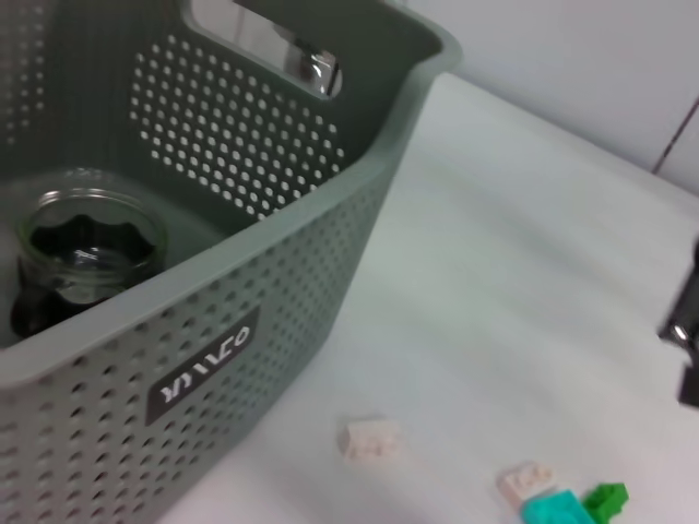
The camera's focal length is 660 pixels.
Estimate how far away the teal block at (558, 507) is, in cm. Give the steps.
Real size ≈ 2.8 cm
Opposite edges: (523, 507), (582, 507)
Apparent size = 582 - 523 = 59 px
Distance = focal length × real size / apparent size = 660 × 2.8 / 59 = 31.3 cm
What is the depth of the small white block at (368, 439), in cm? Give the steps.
Real size ≈ 3.3 cm
Opposite edges: (339, 443), (400, 436)
Apparent size = √((400 - 339)² + (443 - 436)²) = 61 px
Distance = focal length × real size / apparent size = 660 × 3.3 / 61 = 35.7 cm
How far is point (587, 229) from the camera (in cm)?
64.1
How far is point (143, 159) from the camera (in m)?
0.462
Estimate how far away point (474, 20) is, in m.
0.864
